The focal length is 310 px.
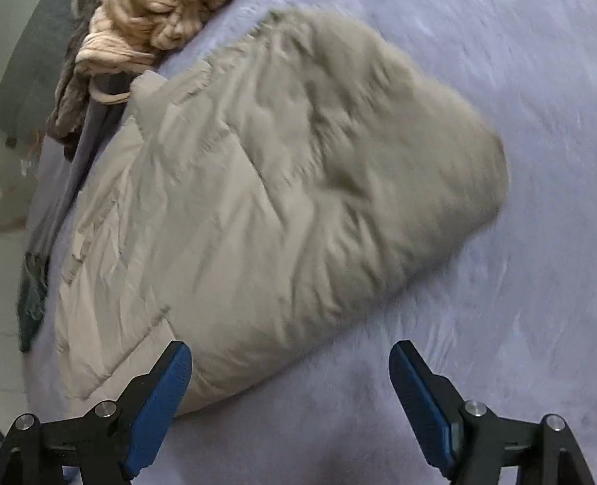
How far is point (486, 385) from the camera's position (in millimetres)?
112

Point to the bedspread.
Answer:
(574,223)

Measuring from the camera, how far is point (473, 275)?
128 mm

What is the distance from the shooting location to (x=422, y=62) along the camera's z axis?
15.0 centimetres

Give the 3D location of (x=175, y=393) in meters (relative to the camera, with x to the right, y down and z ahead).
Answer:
(-0.042, 0.052, 0.091)

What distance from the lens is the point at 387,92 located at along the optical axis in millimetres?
106

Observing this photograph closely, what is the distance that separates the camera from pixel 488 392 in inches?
4.35

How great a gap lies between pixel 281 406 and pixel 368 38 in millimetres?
202

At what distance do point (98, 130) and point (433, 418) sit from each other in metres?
0.678

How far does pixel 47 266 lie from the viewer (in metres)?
0.677

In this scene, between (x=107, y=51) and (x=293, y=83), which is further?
(x=107, y=51)

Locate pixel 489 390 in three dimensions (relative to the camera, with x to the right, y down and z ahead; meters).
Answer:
(0.090, 0.067, 0.110)

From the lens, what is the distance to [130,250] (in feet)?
0.643

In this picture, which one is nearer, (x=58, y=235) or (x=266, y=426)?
(x=266, y=426)

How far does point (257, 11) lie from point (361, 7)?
0.427ft

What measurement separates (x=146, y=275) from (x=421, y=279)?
161mm

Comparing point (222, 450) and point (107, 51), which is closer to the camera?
point (222, 450)

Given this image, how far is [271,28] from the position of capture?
160mm
